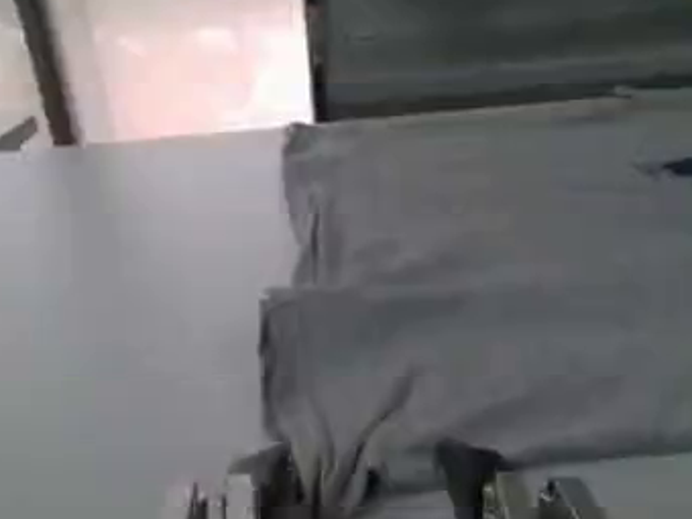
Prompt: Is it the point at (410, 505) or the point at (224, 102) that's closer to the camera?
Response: The point at (410, 505)

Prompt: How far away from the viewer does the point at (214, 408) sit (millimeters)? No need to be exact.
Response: ~267 mm

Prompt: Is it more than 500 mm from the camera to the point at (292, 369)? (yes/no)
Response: No

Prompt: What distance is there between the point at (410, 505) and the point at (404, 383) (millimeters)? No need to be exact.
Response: ~61 mm

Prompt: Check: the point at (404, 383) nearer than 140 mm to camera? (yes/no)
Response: No

